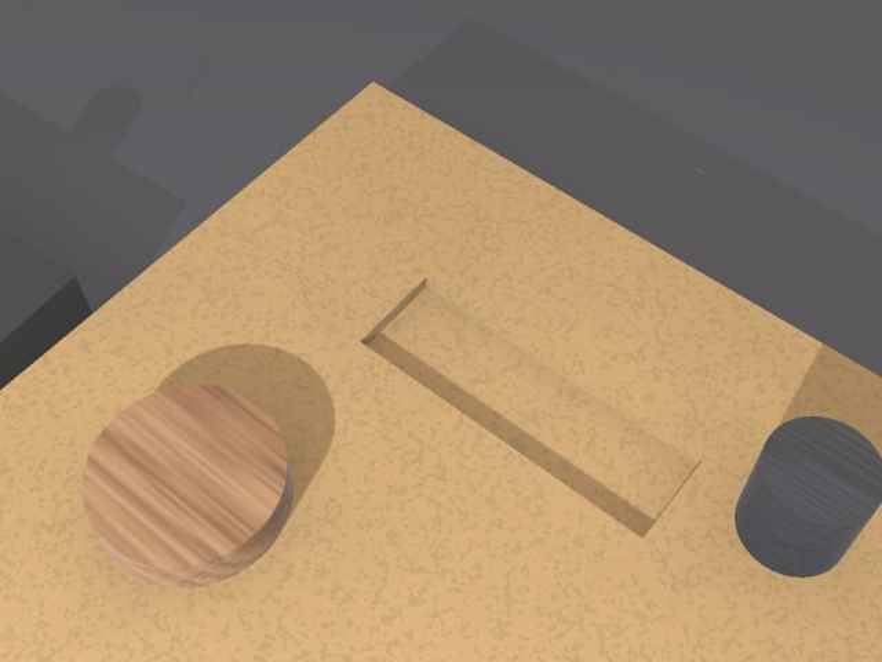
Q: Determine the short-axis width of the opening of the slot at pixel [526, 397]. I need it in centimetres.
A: 2.5
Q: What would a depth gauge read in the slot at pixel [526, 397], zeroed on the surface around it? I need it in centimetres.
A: 0.4
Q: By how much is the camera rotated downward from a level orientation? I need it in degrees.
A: 56
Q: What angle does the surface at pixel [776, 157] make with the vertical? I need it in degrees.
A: 90
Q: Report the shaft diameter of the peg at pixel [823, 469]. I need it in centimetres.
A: 2.4
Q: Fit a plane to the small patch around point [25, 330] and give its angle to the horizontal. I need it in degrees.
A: 89
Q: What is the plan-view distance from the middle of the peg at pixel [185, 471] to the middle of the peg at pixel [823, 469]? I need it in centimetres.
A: 13.0
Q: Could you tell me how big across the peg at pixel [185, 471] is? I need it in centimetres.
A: 4.3
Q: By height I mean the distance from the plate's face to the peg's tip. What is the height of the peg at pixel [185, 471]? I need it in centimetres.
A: 1.1
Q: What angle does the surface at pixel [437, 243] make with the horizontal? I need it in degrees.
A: 0
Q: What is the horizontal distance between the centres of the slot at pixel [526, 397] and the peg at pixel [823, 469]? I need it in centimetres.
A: 6.4
